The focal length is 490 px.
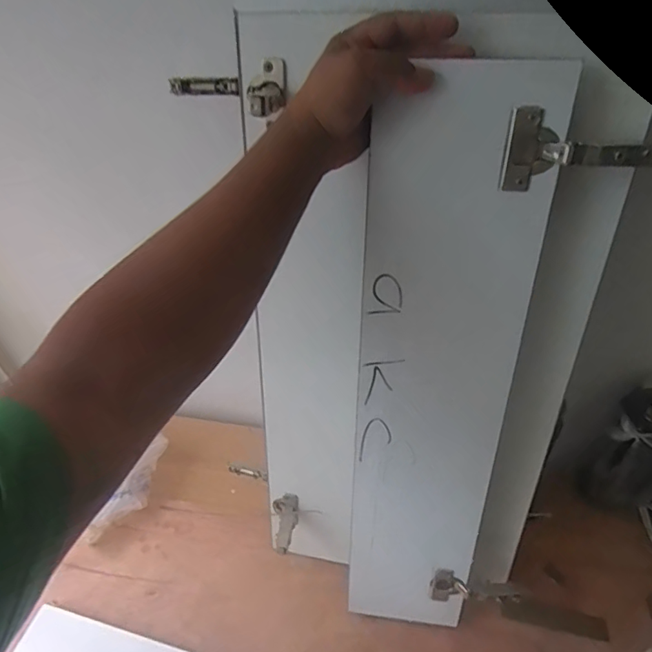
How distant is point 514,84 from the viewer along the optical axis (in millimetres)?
362

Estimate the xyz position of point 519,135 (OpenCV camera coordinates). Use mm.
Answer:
(151, -148, 381)

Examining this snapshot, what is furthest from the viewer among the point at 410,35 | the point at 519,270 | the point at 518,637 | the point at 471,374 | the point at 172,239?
the point at 518,637

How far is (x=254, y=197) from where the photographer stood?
0.36 meters

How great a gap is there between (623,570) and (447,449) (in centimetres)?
45.4

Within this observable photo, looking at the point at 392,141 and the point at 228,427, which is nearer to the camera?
the point at 392,141

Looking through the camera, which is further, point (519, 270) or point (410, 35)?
point (519, 270)

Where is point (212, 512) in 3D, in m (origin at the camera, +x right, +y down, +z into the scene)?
(-0.192, 0.315, 0.822)

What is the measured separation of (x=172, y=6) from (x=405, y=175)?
24.0cm

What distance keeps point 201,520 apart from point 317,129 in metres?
0.68

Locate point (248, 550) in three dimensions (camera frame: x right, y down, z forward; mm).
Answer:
(-123, 356, 771)

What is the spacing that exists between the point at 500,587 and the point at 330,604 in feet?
0.80

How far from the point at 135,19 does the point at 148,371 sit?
0.26 meters

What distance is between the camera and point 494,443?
51.2 cm

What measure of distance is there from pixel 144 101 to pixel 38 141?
27.5cm

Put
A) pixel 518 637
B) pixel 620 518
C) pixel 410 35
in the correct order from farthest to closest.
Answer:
pixel 620 518 → pixel 518 637 → pixel 410 35

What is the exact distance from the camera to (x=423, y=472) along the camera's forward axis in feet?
1.75

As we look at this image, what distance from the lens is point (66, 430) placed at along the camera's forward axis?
27.7 centimetres

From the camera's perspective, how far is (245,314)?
365 mm

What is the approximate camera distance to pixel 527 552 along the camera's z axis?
76.7cm

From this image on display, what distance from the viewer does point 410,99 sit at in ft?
1.22

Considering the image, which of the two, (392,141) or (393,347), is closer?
(392,141)

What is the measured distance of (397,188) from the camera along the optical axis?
1.347 ft
